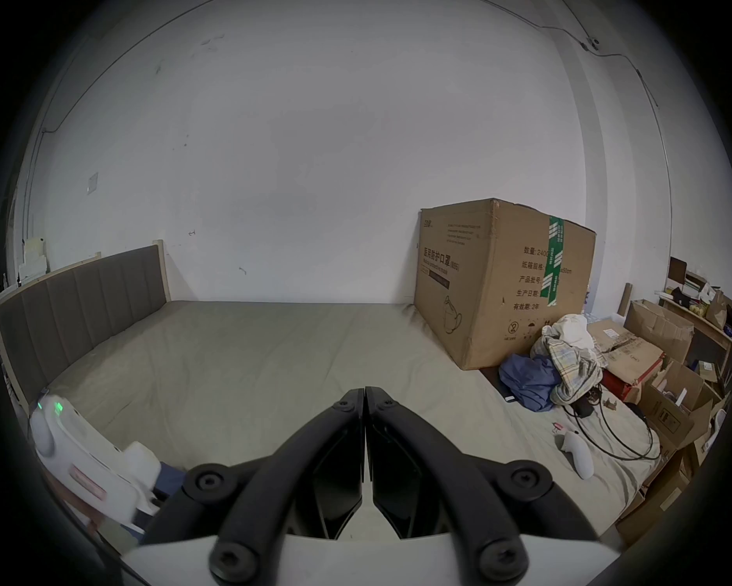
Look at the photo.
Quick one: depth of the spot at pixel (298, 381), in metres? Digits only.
0.539
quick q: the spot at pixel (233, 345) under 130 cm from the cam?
yes
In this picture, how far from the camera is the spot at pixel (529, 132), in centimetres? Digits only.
90.9
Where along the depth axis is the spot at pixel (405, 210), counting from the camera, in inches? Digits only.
41.3
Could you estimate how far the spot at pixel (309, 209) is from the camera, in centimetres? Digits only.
101.4
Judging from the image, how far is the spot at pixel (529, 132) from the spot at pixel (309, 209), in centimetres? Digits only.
146.9
